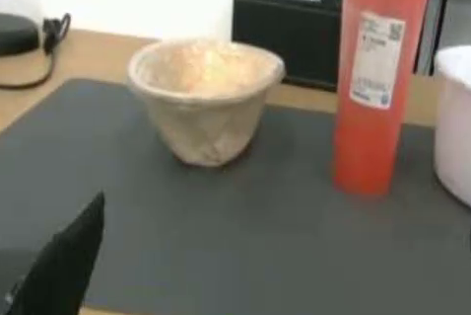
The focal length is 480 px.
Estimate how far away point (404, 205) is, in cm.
45.3
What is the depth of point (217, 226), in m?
0.391
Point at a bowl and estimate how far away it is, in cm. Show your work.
Position in the image: (198, 116)
Edges: (131, 58), (259, 123)
Size in the image = √((259 - 131)² + (123 - 58)²) = 144 px
True size ≈ 13.3 cm
Depth = focal length · true size / size in the image = 480 · 13.3 / 144 = 44.3 cm
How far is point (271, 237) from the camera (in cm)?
38.6
